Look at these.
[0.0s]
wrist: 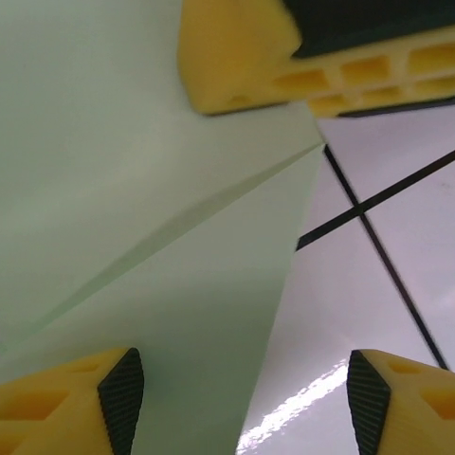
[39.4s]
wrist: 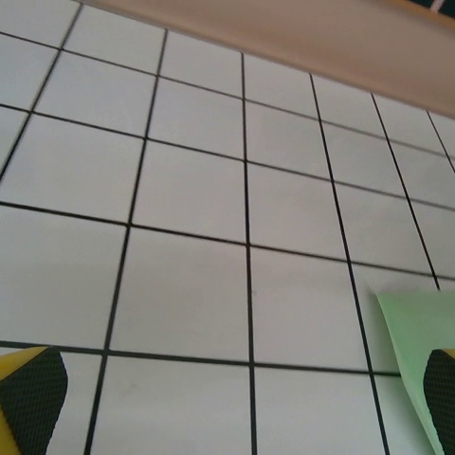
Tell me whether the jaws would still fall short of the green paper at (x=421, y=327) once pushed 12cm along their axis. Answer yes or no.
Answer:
Yes
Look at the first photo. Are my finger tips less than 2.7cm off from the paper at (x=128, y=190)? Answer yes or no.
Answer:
No
